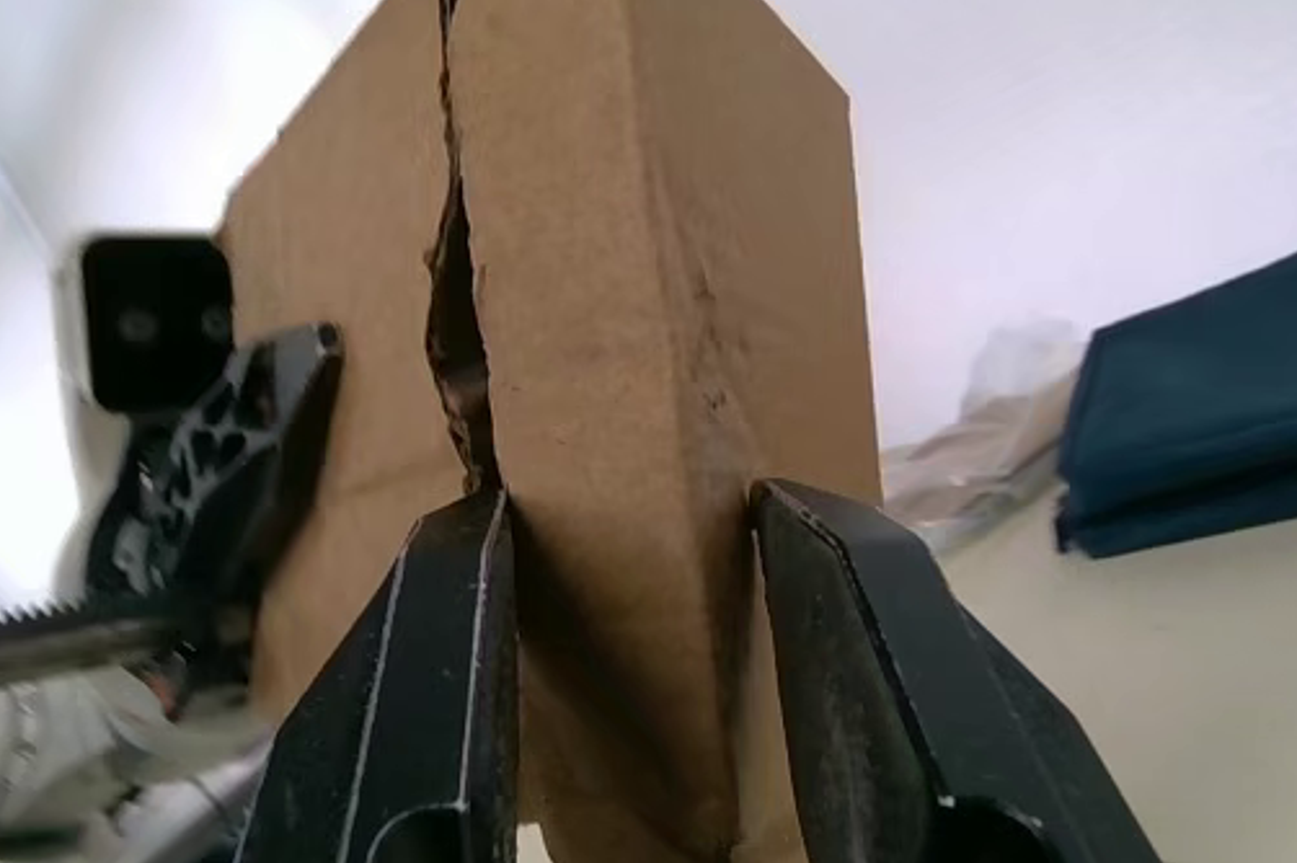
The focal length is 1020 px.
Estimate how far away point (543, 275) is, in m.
0.098
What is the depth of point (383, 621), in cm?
7.3
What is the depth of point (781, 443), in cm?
11.4
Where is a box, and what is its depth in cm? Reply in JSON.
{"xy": [559, 195], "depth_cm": 9.6}
